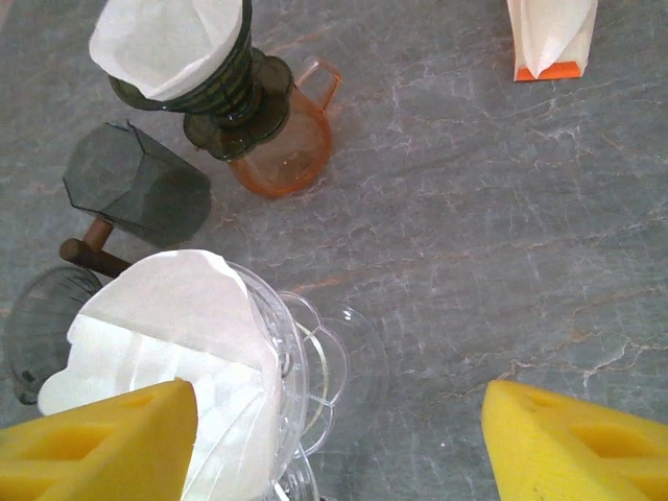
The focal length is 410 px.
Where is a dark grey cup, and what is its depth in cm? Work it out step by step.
Position in the image: (137, 192)
Edges: (119, 226), (159, 143)
Size in pixels = √((159 − 119)² + (226 − 143)²) = 92 px
Physical size ≈ 7.9 cm
Depth = focal length × physical size / size in pixels = 410 × 7.9 / 92 = 35.2 cm
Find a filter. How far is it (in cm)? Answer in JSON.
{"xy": [168, 325], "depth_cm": 18.0}
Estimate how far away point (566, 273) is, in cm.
30.8
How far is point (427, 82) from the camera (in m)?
0.382
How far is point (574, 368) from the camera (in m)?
0.291
